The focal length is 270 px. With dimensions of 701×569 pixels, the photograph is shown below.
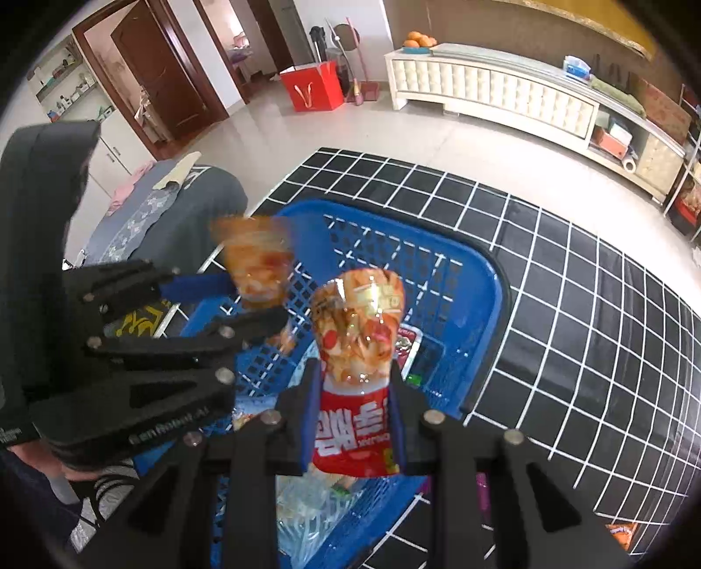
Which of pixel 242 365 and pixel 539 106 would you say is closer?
pixel 242 365

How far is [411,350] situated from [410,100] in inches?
68.79

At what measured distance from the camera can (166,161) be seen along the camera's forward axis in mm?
794

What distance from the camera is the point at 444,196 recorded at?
0.336m

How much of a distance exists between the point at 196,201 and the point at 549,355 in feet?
2.417

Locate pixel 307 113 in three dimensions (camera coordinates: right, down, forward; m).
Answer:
(-0.313, -1.306, 1.569)

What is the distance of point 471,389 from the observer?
0.367 ft

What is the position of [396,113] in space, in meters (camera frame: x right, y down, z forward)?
(0.264, -1.081, 1.297)

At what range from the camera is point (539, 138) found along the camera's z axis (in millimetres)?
975

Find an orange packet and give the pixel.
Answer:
[620, 532]

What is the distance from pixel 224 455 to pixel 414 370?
20.5 cm

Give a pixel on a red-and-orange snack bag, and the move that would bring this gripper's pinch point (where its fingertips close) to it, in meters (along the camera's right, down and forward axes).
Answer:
[357,346], offset (0.001, -0.017, -0.024)

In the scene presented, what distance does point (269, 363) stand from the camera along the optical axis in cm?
27.0

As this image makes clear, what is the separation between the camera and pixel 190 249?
0.569m

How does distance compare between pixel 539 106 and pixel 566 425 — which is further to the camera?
pixel 539 106

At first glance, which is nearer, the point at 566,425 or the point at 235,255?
the point at 235,255

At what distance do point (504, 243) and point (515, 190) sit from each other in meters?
0.820

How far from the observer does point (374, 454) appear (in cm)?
9.7

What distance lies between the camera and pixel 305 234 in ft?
0.699
